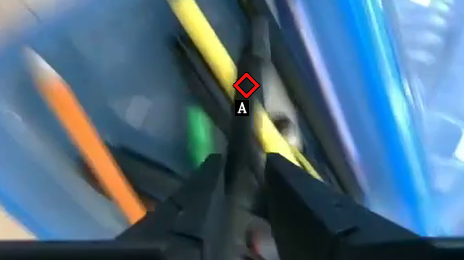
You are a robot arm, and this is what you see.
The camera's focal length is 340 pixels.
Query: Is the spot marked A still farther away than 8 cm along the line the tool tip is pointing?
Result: No.
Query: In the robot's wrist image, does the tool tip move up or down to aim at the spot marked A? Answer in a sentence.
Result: To be aimed dead at the spot marked A, I should move in my camera view up.
